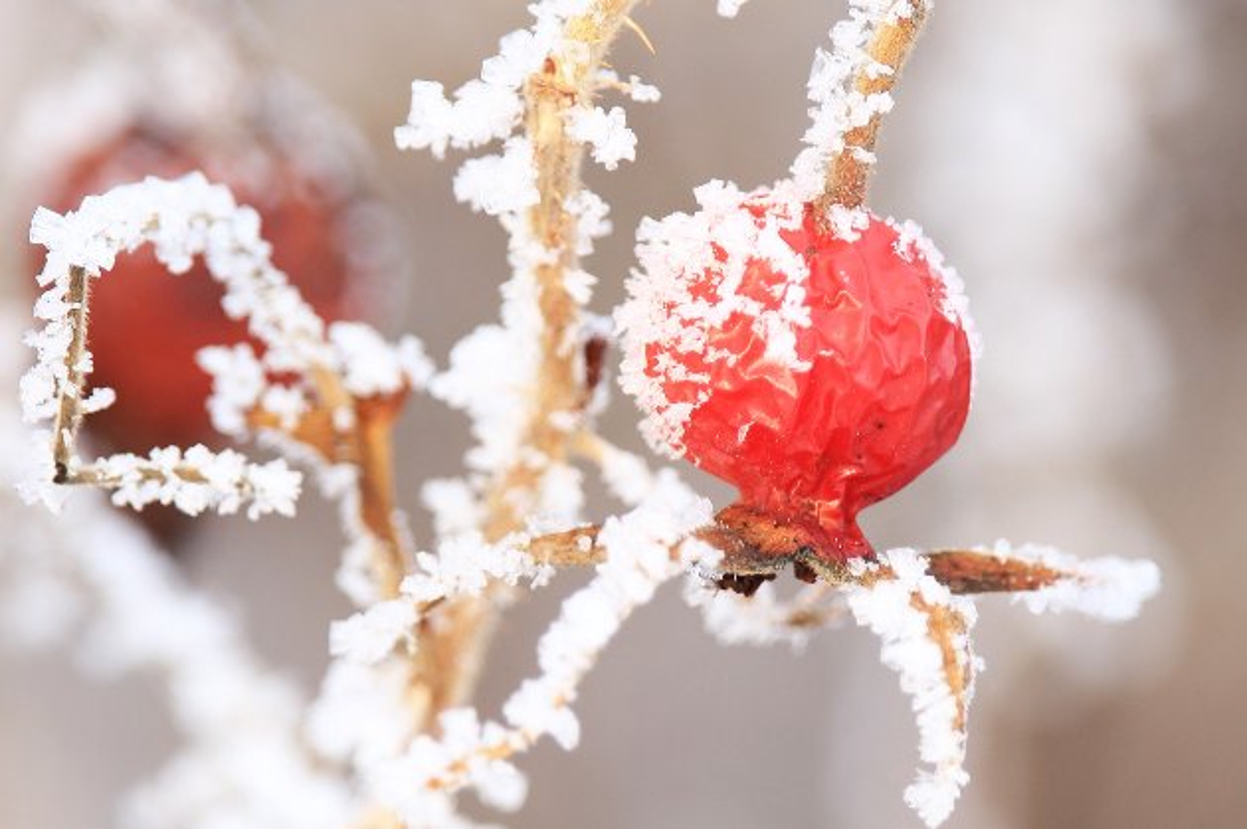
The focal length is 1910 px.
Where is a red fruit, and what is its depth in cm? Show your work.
Pixel: (798, 357)
Endpoints: (640, 250), (937, 456)
Apparent span = √((937 − 640)² + (456 − 250)²) = 361 px
Actual span ≈ 1.5 cm
Distance = focal length × actual span / apparent span = 1910 × 1.5 / 361 = 7.9 cm
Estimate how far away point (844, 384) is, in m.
0.079
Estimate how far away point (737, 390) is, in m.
0.079
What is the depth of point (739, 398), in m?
0.079
